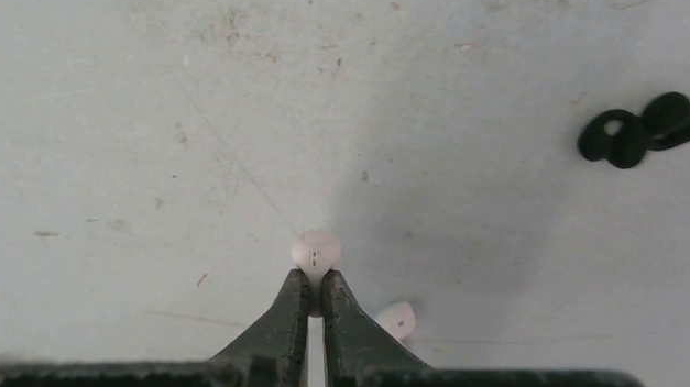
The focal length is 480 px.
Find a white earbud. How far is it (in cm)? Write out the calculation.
Pixel: (396, 320)
Edge pixels: (387, 306), (412, 331)
Apparent size = sqrt((412 - 387)^2 + (331 - 306)^2) = 35 px
Physical size ≈ 1.6 cm
Depth = focal length * physical size / apparent size = 480 * 1.6 / 35 = 21.9 cm
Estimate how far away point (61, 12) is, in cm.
14.1
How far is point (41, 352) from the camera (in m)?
0.189
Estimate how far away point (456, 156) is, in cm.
18.6
